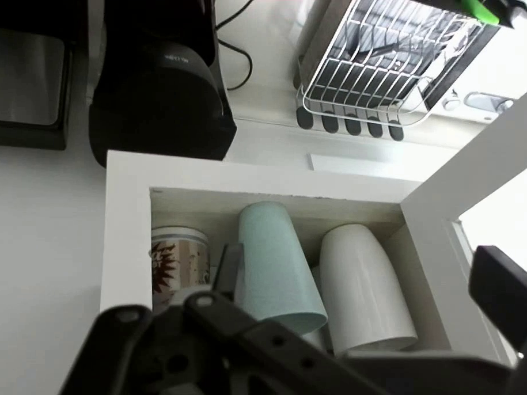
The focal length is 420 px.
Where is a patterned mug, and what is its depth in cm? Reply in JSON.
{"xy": [179, 259], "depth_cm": 44.9}
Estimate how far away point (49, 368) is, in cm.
58.1
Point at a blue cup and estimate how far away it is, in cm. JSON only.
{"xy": [276, 265], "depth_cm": 40.4}
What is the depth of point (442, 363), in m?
0.094
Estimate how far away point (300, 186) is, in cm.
46.4
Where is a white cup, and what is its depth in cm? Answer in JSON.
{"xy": [361, 288], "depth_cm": 47.6}
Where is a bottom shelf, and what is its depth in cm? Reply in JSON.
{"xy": [194, 207], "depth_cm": 43.6}
